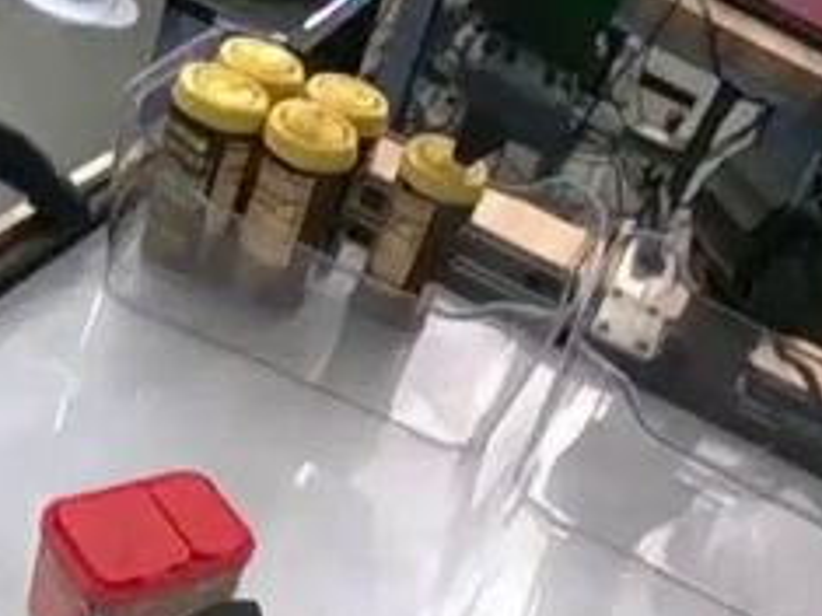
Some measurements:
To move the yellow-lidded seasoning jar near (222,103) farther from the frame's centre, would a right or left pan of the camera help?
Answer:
right
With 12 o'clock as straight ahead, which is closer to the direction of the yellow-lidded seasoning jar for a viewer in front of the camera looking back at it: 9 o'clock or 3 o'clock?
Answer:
3 o'clock
